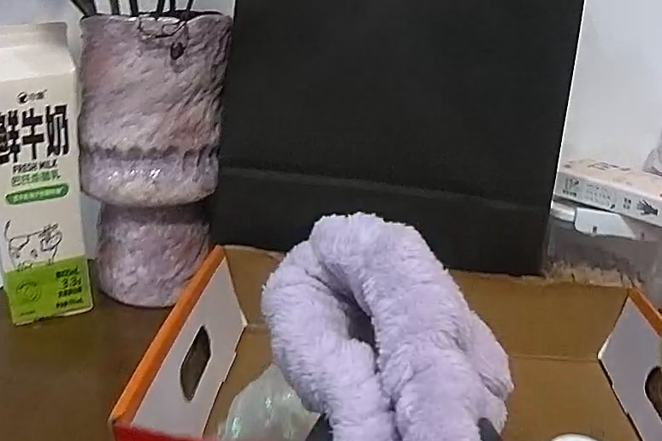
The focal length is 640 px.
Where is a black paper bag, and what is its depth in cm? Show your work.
Pixel: (402, 61)
Endpoints: (229, 62), (566, 107)
Apparent size = sqrt((566 - 229)^2 + (107 - 62)^2) = 340 px
Physical size ≈ 24.7 cm
Distance = focal length * physical size / apparent size = 640 * 24.7 / 340 = 46.5 cm
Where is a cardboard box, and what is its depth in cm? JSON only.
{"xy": [578, 343], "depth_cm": 50.4}
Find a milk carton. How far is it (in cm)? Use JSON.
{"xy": [26, 73], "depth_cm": 39.0}
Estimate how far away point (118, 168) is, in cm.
44.5
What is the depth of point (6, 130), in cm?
39.2
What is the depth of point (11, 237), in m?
0.421
